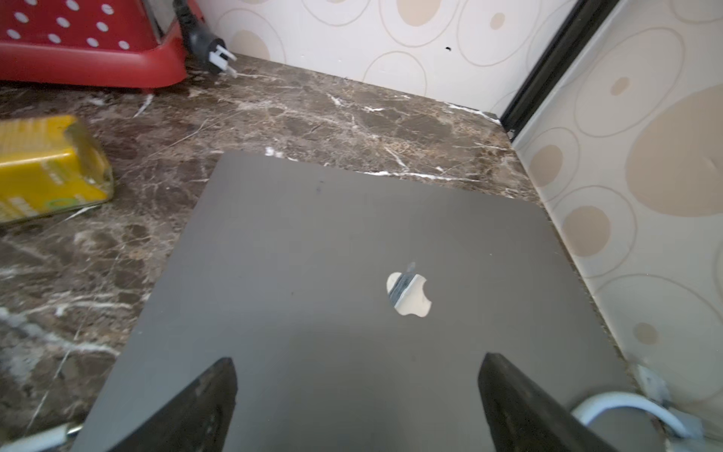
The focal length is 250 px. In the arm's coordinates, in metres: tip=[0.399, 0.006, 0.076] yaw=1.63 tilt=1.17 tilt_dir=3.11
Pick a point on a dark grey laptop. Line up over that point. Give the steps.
Dark grey laptop: at (357, 377)
Spot straight below the gripper: (340, 392)
Offset right in the picture ≈ 0.008 m
Offset up in the picture ≈ 0.008 m
Picture right, in the arm's axes = (cos(yaw), sin(yaw)) = (cos(1.63), sin(1.63)) = (-0.059, 0.998)
Picture up, in the arm's axes = (-sin(yaw), cos(yaw)) = (-0.998, -0.059)
Move = offset right * picture right + offset up * picture up = 0.008 * (-0.059, 0.998) + 0.008 * (-0.998, -0.059) = (-0.008, 0.008) m
Target = tip + move = (0.399, 0.006) + (-0.008, 0.008) = (0.391, 0.014) m
Distance to move = sqrt((-0.008)^2 + 0.008^2) = 0.011 m
Lined up before the move (within 0.02 m)? 0.011 < 0.02, so yes
